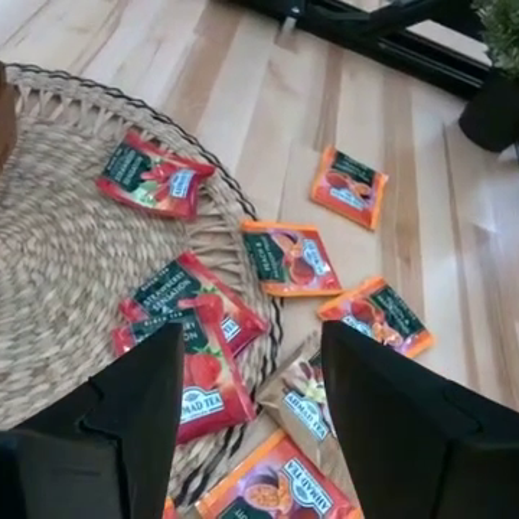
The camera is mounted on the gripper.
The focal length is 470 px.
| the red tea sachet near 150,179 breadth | 70mm |
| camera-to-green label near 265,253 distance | 343mm |
